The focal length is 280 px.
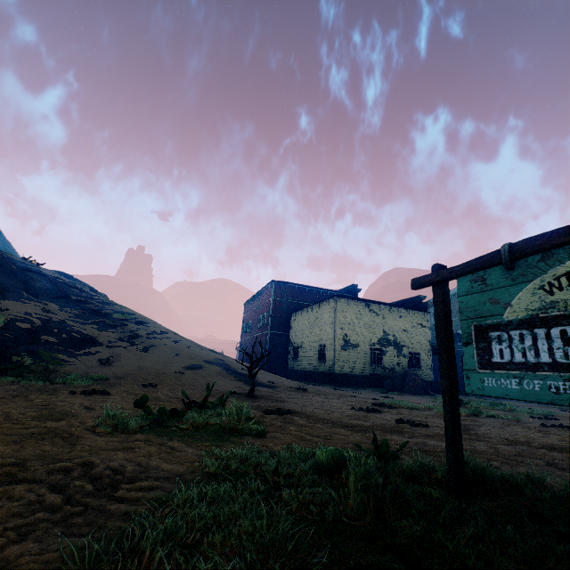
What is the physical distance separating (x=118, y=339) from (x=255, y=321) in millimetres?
24702

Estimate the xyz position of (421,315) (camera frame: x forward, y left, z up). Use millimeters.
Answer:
(26594, -12757, -2867)

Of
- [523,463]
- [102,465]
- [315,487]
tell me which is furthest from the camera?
[523,463]

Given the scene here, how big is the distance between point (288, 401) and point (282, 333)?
2443 centimetres

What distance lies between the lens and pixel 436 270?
10.7 ft

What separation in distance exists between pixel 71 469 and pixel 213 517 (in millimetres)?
1609

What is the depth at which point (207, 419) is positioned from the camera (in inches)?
199

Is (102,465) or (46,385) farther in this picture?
(46,385)

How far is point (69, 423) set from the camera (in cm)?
412

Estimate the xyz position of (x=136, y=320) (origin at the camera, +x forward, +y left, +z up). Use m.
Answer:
(20.11, 10.46, -2.48)

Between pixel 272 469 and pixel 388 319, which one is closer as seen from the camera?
pixel 272 469

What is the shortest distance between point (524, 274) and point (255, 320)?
3853cm

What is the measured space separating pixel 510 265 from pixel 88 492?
3.82 meters

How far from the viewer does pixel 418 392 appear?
2011 centimetres

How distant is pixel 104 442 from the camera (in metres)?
3.40

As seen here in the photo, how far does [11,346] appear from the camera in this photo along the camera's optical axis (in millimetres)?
10609

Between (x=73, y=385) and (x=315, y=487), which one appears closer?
(x=315, y=487)

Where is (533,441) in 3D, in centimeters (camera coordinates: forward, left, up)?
(570, -498, -313)

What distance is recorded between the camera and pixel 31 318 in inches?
509

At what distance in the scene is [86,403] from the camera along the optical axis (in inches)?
230

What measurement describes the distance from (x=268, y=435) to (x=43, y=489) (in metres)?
2.84

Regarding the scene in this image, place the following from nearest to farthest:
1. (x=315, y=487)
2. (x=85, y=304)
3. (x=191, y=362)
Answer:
(x=315, y=487) → (x=191, y=362) → (x=85, y=304)

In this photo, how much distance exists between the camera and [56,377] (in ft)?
29.6
